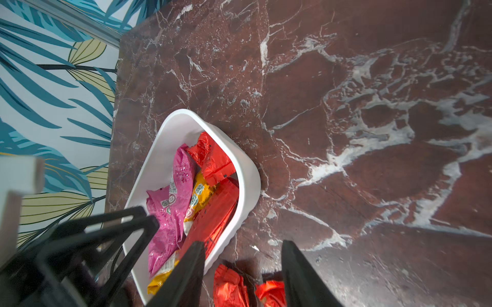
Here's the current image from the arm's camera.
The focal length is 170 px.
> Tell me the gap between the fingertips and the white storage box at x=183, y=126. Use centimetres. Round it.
I'd put it at 20 centimetres.
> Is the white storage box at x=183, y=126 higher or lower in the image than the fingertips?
In the image, the white storage box at x=183, y=126 appears higher than the fingertips.
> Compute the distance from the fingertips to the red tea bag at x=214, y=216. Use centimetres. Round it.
It measures 10 centimetres.
